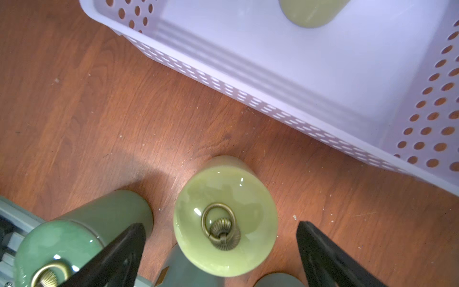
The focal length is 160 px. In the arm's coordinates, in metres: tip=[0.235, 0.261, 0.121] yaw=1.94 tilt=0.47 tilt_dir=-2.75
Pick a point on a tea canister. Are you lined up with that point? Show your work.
Tea canister: at (225, 215)
Where the gripper would land: (223, 220)
Offset right in the image ≈ 0.001 m
Offset up in the image ≈ 0.003 m
Image right, in the arm's axes = (cos(yaw), sin(yaw)) = (cos(1.94), sin(1.94)) = (-0.361, 0.933)
Image up, in the arm's axes = (-sin(yaw), cos(yaw)) = (-0.933, -0.361)
Move = offset right × image right + offset up × image up = 0.001 × (-0.361, 0.933) + 0.003 × (-0.933, -0.361) = (-0.003, 0.000) m
Target = tip + move = (0.235, 0.261) + (-0.003, 0.000) = (0.232, 0.261) m
Distance to move = √((-0.003)² + 0.000²) = 0.003 m
Lined up (within 0.02 m)? 0.003 < 0.02, so yes
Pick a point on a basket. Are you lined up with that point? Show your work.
Basket: at (224, 81)
Where the gripper would land: (223, 220)
Offset right in the image ≈ 0.000 m
Offset up in the image ≈ 0.093 m
Image right, in the arm's axes = (cos(yaw), sin(yaw)) = (cos(1.94), sin(1.94)) = (-0.361, 0.933)
Image up, in the arm's axes = (-sin(yaw), cos(yaw)) = (-0.933, -0.361)
Move = offset right × image right + offset up × image up = 0.000 × (-0.361, 0.933) + 0.093 × (-0.933, -0.361) = (-0.087, -0.034) m
Target = tip + move = (0.235, 0.261) + (-0.087, -0.034) = (0.148, 0.227) m
Distance to move = √((-0.087)² + (-0.034)²) = 0.093 m
Lined up (within 0.02 m)? 0.093 ≥ 0.02, so no
